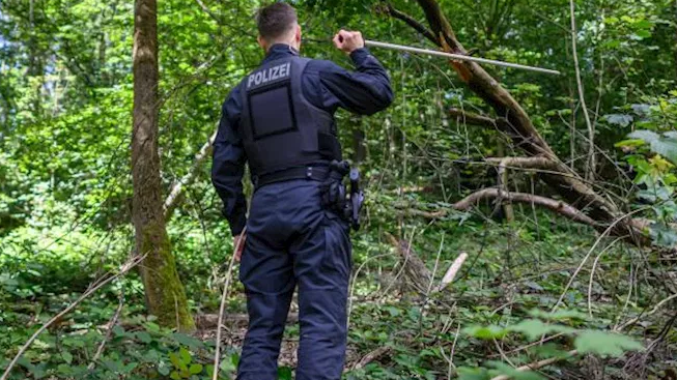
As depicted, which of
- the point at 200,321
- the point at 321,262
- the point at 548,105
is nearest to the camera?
the point at 321,262

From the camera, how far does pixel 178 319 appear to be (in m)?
5.74

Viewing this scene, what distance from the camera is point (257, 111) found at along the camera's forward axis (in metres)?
3.70

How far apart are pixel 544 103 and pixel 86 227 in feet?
33.7

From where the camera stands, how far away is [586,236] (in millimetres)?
7258

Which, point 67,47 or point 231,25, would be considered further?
point 67,47

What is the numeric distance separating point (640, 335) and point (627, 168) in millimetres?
2199

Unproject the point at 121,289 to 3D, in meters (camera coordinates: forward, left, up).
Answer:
(6.87, 2.02, -0.93)

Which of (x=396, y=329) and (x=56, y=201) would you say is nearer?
(x=396, y=329)

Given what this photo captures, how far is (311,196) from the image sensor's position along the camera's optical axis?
3538 millimetres

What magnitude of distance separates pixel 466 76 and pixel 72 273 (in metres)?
4.91

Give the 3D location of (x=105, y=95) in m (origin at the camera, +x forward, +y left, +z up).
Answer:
(10.92, 3.49, 1.41)

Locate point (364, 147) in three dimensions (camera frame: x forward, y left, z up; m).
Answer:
(10.07, -0.32, 0.56)

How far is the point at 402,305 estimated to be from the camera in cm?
592

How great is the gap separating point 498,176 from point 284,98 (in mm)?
3200

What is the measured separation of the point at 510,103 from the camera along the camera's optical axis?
6470 mm

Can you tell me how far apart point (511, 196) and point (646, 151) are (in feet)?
6.27

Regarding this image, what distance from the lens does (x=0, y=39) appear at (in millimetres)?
17691

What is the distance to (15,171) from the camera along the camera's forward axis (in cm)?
1532

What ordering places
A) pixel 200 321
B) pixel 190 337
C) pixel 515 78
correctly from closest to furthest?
pixel 190 337
pixel 200 321
pixel 515 78

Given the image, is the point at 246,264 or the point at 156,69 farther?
the point at 156,69

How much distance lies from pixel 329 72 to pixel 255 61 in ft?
13.0

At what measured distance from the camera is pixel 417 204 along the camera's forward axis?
691 centimetres
